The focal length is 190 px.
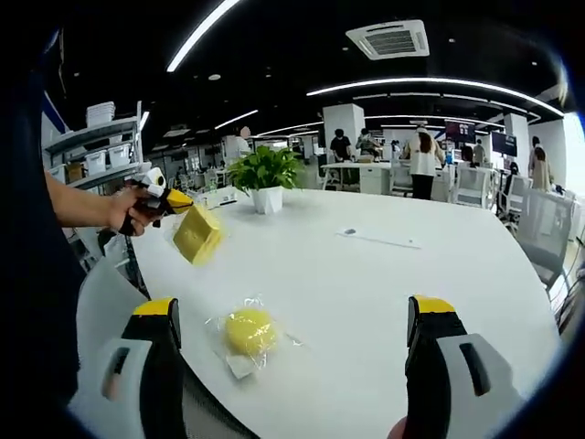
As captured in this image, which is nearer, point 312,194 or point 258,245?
point 258,245

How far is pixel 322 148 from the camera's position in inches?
236.27

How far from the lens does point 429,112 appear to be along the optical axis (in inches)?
181.54

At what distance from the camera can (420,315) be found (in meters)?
0.07

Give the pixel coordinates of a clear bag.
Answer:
(249, 331)

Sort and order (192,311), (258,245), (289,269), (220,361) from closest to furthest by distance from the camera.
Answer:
(220,361), (192,311), (289,269), (258,245)

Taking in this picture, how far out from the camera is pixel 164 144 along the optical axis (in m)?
4.82

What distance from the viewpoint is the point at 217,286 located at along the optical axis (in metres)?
0.41

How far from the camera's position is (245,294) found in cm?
38.6

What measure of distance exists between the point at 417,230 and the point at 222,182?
6.04m

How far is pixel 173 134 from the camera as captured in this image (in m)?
4.86

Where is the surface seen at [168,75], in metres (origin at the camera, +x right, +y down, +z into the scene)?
(-2.111, -2.372, 2.070)

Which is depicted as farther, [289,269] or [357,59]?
[357,59]

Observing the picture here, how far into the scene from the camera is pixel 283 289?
39.7 cm

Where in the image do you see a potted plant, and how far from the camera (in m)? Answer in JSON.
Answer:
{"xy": [265, 174], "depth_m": 0.850}

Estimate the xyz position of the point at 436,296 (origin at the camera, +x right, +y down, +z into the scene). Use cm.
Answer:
(29.2, 16.6, 28.8)

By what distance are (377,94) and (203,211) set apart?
5554 millimetres

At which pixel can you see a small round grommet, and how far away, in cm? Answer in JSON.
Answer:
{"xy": [349, 232], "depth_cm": 63.8}

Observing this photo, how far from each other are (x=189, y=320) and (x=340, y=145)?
14.124 ft

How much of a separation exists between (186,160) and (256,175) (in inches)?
229.48

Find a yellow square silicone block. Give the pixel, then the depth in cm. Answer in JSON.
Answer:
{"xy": [196, 235], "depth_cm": 27.7}
